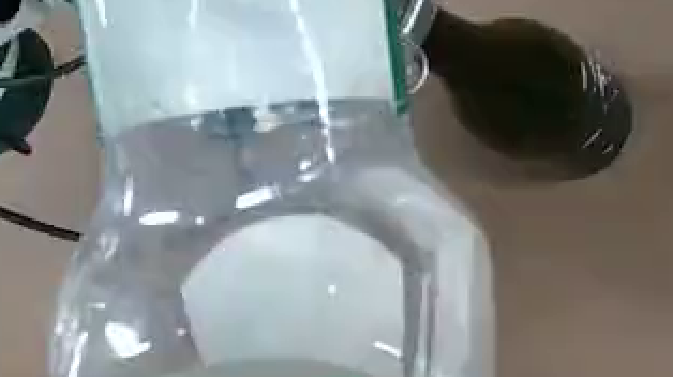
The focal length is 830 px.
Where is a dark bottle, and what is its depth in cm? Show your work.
Position in the image: (534, 93)
Endpoints: (489, 145), (558, 31)
Apparent span = √((558 − 489)² + (145 − 31)²) = 133 px
Real span ≈ 8.0 cm
Depth = focal length × real span / apparent span = 830 × 8.0 / 133 = 49.9 cm
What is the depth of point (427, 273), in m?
0.099
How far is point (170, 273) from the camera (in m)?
0.095
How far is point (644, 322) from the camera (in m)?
0.590
